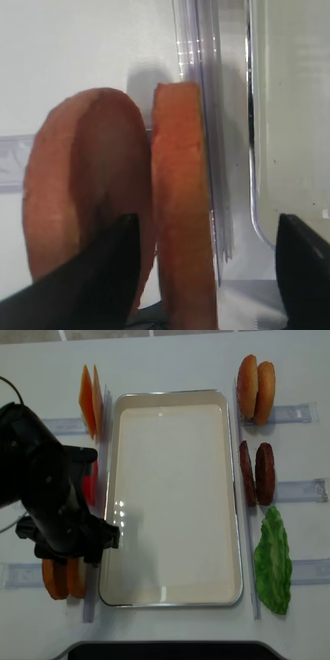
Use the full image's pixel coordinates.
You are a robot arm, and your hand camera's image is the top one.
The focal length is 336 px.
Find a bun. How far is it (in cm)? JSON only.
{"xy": [181, 207], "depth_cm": 9.4}
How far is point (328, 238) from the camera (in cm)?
18.9
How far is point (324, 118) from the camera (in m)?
0.178
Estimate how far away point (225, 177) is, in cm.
19.2
